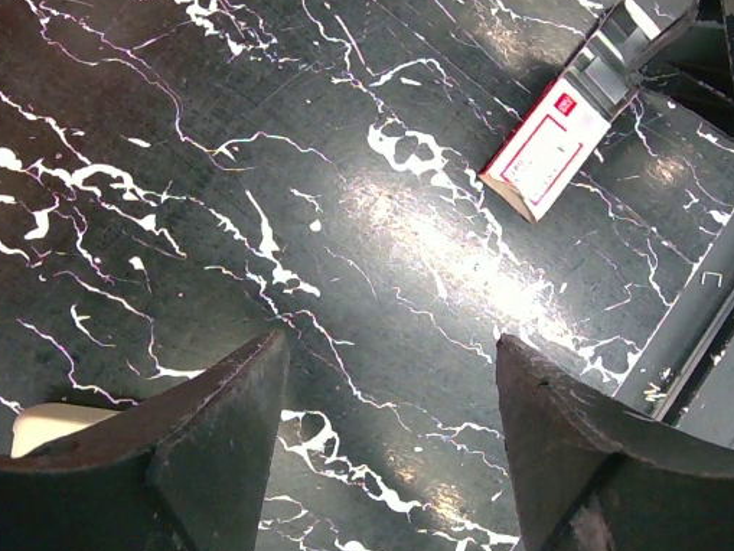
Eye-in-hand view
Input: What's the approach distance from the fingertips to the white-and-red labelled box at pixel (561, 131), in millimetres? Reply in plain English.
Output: Moving straight along its axis, the tool tip reaches the level of the white-and-red labelled box at pixel (561, 131) after 172 mm.
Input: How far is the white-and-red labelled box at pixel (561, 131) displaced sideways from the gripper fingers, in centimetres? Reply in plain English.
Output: For the fingers to line up with the white-and-red labelled box at pixel (561, 131), the hand should shift 9.0 cm to the right.
